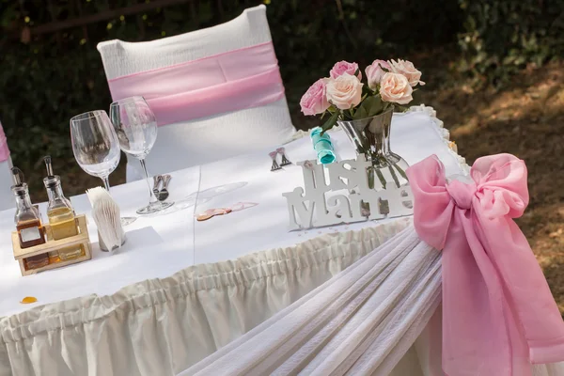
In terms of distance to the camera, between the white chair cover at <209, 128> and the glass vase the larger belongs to the white chair cover.
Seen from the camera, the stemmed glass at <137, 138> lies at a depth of 2.34 metres.
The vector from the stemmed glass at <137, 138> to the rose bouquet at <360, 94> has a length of 0.51 metres.
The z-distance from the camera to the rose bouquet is 2.08 metres.
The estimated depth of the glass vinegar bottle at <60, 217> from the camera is 2.13 metres.
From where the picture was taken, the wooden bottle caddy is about 2.11 metres away.
